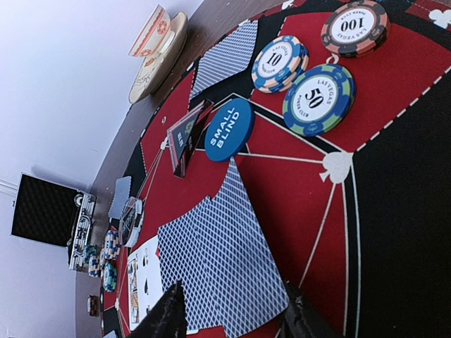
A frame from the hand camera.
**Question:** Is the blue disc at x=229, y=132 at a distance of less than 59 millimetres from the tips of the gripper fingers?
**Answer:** No.

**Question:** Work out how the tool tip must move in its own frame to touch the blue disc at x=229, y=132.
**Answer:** 2 millimetres to the left, 44 millimetres up, 94 millimetres forward.

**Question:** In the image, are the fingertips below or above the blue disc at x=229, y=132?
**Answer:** Below.

